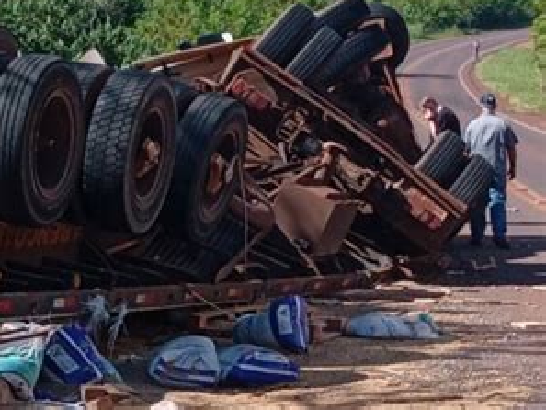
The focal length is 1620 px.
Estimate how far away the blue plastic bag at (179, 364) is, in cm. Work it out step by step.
Edges: (147, 365), (220, 365)
Actual size ≈ 39.2 cm
Apparent size = 220 − 147 = 73 px
Distance = focal length × actual size / apparent size = 1620 × 39.2 / 73 = 869.9 cm
